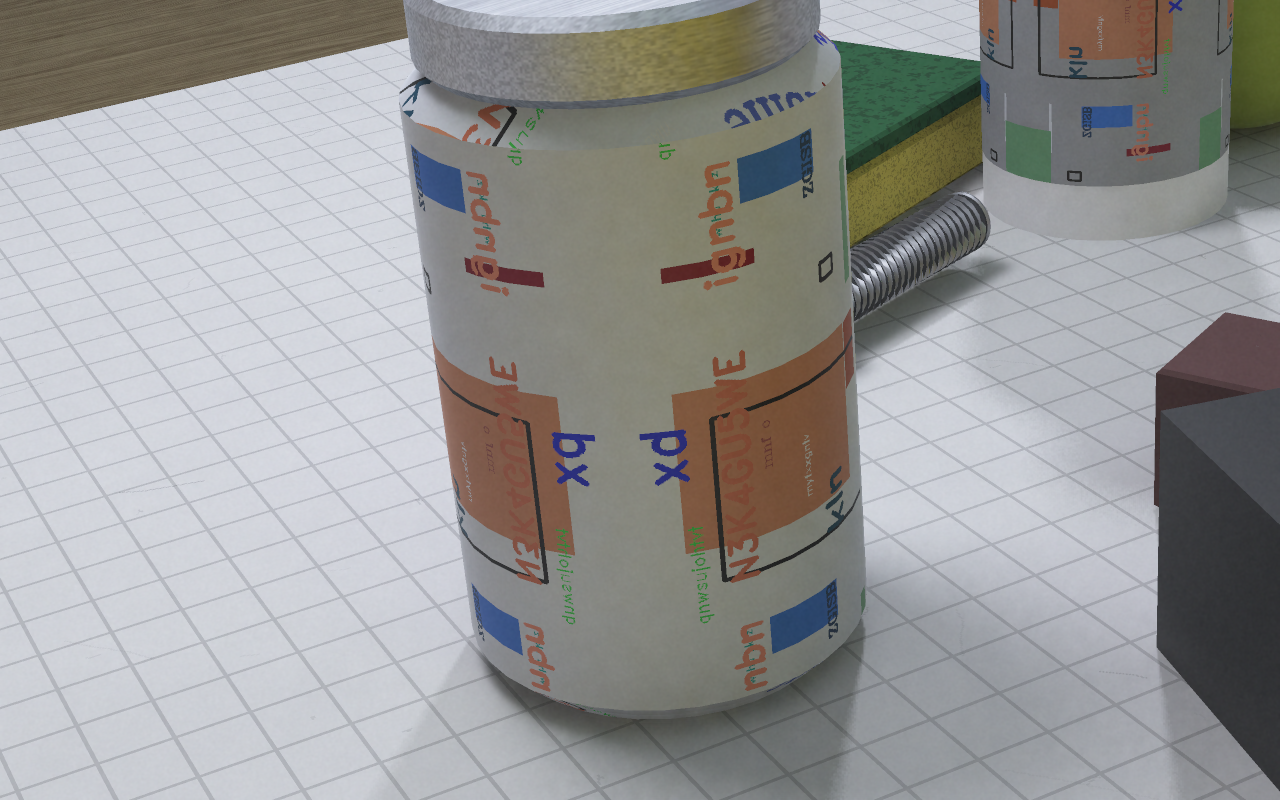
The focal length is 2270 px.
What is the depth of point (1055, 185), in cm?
58.4
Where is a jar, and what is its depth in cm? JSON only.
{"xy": [642, 340], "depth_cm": 36.9}
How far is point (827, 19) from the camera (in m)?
0.778
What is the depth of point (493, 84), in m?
0.358
